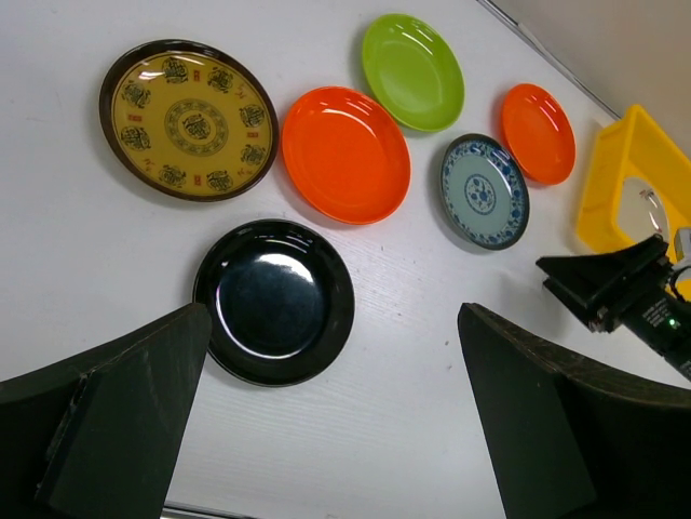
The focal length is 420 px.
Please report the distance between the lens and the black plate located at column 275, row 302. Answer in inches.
15.3 inches
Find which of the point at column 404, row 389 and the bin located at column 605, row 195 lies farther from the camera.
the bin located at column 605, row 195
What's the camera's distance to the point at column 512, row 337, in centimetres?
10.7 centimetres
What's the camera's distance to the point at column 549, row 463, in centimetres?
8.5 centimetres
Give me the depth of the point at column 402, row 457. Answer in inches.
16.8 inches
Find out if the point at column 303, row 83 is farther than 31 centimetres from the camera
yes
